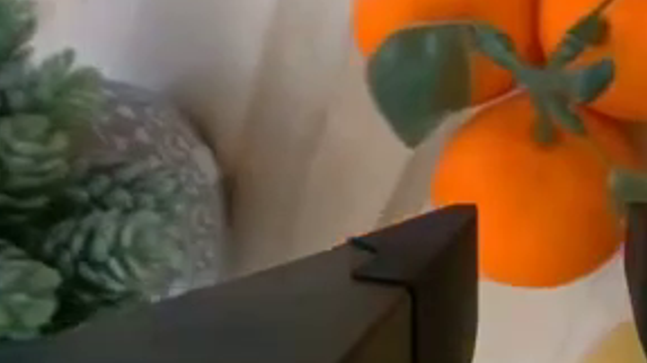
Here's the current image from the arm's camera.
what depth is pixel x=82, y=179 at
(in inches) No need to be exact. Pixel x=82, y=179 sits about 8 inches away.
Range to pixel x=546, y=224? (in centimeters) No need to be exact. Estimated at 14 centimeters.
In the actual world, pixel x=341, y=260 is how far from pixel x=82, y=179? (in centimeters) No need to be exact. Estimated: 14 centimeters.
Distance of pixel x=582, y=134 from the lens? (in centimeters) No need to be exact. 14 centimeters.
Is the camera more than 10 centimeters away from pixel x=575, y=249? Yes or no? yes
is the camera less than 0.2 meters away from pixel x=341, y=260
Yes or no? yes
